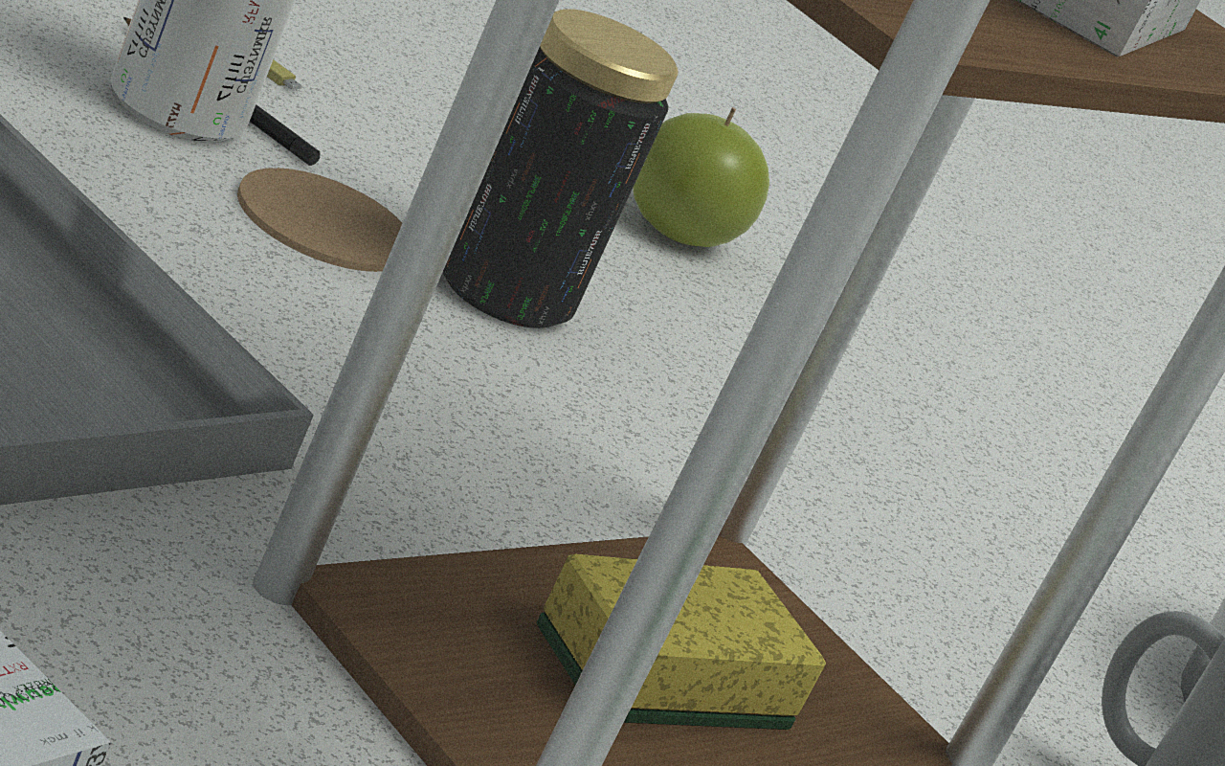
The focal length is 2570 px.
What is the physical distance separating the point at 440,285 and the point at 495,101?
0.386 m

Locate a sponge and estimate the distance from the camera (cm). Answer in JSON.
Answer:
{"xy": [705, 651], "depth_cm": 94.6}

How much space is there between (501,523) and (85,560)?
0.203 metres

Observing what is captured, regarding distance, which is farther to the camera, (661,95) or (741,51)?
(741,51)

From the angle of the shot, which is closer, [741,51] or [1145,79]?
[1145,79]

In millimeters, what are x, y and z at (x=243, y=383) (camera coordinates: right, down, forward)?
(-149, 0, 1038)

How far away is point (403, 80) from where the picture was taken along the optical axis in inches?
57.15

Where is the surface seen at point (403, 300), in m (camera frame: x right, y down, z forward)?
(-0.072, -0.029, 0.887)

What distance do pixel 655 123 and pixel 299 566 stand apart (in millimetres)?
349

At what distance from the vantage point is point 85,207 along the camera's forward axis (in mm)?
1096

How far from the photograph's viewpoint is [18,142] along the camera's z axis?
1.123 meters

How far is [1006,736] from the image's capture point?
101.3 centimetres

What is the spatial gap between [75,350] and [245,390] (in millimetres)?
70

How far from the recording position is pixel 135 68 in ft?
4.095

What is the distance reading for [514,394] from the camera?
1168mm

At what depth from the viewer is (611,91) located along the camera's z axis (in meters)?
1.175

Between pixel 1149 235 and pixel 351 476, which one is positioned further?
pixel 1149 235

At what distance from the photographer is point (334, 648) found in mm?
927
